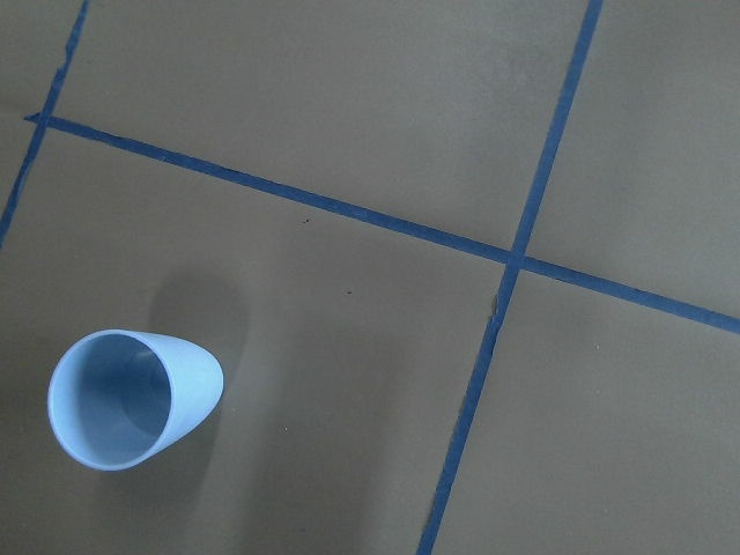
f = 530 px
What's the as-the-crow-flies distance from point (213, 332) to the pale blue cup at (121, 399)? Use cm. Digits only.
8

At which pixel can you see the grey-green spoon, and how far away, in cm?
Not in view.

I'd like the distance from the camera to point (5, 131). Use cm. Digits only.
45

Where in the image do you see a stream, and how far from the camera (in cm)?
No stream visible.

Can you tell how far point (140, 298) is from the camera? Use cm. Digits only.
42

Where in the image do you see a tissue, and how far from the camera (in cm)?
Tissue not visible.

